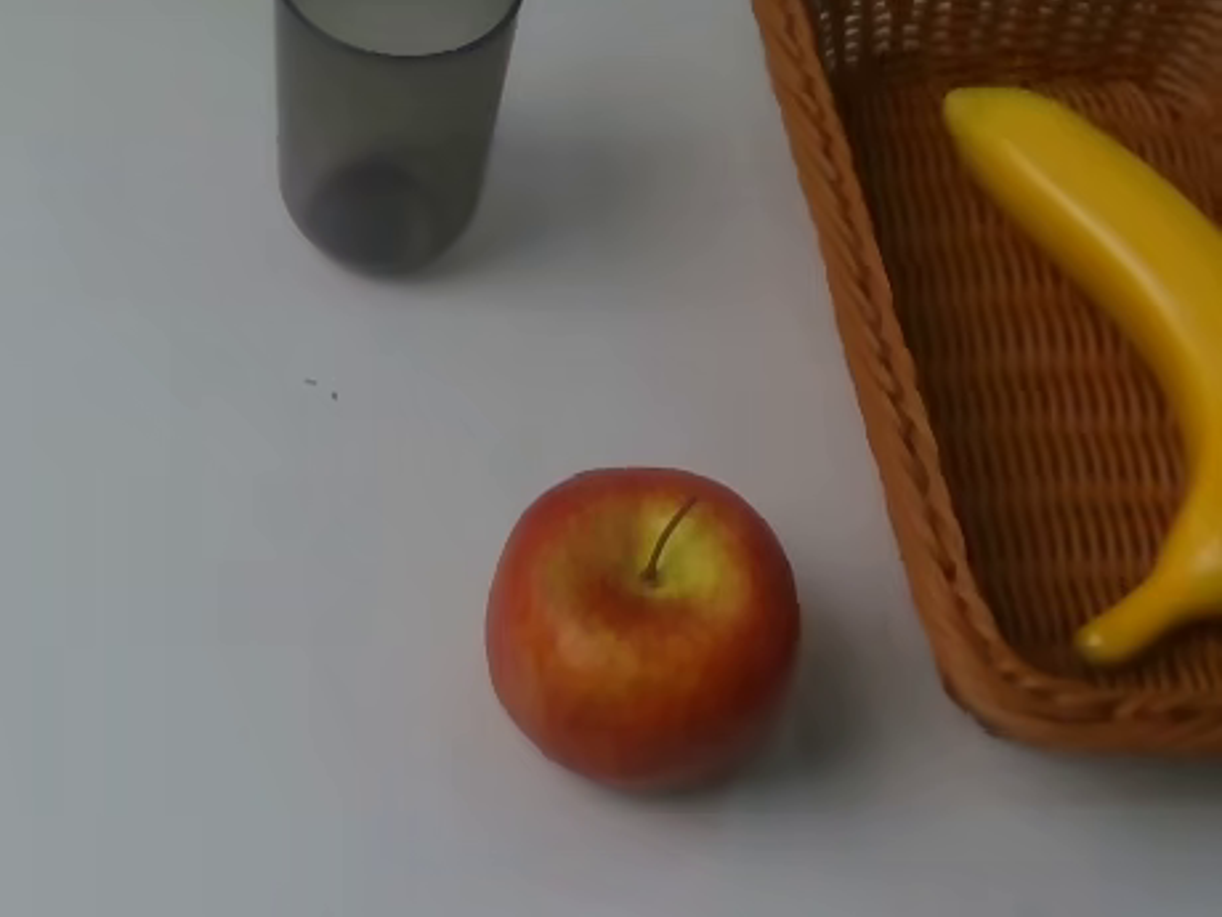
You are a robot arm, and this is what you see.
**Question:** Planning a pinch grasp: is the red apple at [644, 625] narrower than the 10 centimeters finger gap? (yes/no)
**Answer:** Yes.

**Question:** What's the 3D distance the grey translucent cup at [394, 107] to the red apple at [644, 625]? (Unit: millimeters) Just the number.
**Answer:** 159

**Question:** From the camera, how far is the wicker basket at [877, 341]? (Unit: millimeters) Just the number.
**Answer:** 431

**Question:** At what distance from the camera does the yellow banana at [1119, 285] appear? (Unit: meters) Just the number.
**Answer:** 0.477

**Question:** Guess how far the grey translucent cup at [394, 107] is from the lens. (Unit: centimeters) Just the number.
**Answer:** 43.3

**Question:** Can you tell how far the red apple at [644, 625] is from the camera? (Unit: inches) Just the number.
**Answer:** 15.0

